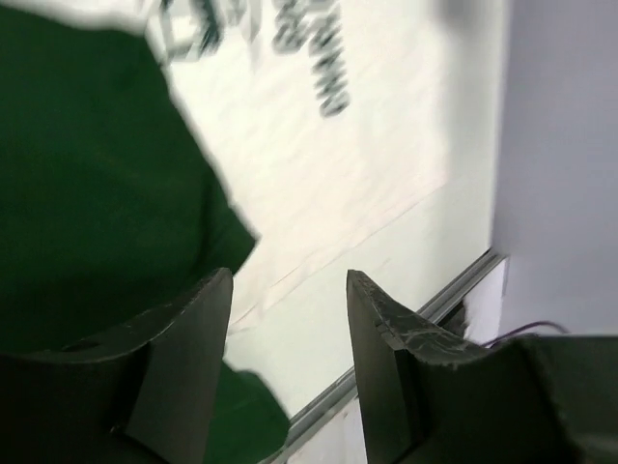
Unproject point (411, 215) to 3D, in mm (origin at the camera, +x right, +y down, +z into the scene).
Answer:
(136, -26, 469)

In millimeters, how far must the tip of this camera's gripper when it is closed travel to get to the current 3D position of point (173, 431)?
74

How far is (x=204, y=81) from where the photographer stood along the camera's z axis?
24.5 centimetres

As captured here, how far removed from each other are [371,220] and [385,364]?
33.8 centimetres

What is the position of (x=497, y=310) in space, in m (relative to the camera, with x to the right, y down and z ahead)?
(0.418, 0.160, 0.802)

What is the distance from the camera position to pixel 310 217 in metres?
0.339

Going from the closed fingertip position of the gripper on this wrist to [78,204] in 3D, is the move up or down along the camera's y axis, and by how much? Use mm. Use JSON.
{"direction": "up", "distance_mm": 33}

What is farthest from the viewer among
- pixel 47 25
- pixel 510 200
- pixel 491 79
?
pixel 510 200

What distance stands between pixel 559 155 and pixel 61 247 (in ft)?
2.375

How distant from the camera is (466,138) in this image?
54.2 cm

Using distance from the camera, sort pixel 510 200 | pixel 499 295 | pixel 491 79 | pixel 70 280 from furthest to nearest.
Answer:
pixel 499 295 > pixel 510 200 > pixel 491 79 > pixel 70 280

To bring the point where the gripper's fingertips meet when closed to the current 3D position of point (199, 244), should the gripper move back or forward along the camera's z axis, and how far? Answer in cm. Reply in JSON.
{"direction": "forward", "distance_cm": 10.6}

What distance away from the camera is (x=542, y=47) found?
0.598 m

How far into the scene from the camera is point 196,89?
242 millimetres

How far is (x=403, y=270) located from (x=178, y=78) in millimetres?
352

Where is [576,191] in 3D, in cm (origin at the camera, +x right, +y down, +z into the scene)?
(46.6, -7.4, 63.5)

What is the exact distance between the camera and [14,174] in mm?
179

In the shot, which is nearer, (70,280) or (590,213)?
(70,280)

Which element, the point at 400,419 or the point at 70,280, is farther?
the point at 70,280

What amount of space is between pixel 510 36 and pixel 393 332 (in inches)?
26.78

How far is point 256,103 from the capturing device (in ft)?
0.908

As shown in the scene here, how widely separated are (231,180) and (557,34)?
1.987 feet

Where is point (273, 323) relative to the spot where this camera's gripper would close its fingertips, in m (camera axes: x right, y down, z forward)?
(-0.019, 0.060, 0.184)

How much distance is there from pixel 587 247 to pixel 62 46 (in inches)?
30.82

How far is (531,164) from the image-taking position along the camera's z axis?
0.667 metres

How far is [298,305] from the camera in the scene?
353 mm

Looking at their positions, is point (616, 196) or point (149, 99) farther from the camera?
point (616, 196)
